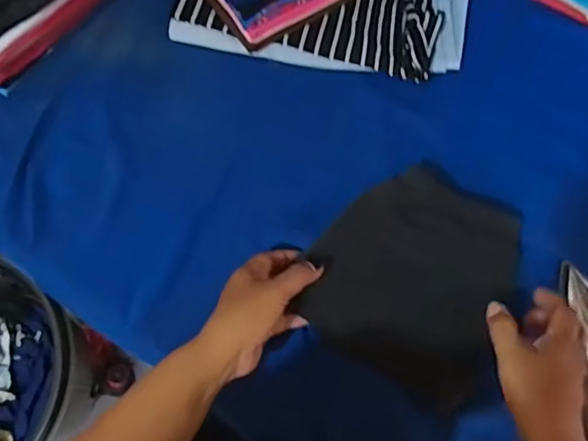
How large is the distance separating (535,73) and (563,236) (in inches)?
7.18

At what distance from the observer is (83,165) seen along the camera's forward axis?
569 millimetres

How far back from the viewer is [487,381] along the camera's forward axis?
1.537 ft

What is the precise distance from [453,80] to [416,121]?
0.220 feet

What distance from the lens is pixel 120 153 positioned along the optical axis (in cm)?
57.7

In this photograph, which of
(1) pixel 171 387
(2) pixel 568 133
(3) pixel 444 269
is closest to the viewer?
(1) pixel 171 387

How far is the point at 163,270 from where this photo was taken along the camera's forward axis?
0.546 m

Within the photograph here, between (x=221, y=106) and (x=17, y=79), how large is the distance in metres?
0.229

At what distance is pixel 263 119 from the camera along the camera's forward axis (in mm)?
601

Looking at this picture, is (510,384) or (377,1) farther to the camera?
(377,1)

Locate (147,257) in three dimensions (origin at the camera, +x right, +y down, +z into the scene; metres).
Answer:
(-0.147, 0.037, 0.549)

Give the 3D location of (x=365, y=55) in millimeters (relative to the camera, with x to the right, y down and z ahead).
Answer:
(79, -182, 604)

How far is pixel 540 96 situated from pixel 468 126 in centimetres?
8.6

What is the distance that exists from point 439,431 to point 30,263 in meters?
0.416

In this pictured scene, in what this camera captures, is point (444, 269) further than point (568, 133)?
No

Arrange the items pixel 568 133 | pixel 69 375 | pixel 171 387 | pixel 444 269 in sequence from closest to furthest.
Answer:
pixel 171 387 < pixel 444 269 < pixel 568 133 < pixel 69 375

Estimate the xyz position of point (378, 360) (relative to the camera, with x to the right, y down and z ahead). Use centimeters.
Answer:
(7.8, 12.9, 50.5)

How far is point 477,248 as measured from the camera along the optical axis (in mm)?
489

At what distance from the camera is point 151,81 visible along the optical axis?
1.966ft

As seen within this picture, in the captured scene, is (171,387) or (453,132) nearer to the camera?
(171,387)

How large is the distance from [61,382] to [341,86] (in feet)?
2.425

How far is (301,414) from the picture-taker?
1.653ft

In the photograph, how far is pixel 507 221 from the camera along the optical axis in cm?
51.2
